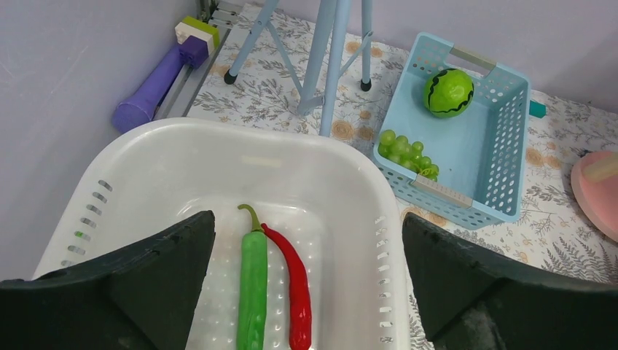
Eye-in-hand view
Suppose you drive the end effector forward by 8 cm. Would you still come up short of the green chilli at (252, 292)? Format: JSON
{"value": false}
left or right to line up w/ the red chilli at (297, 292)? Format: JSON
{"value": "left"}
the depth at the white tub at (219, 139)? Report lengths in centimetres. Format: JSON
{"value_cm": 33.3}
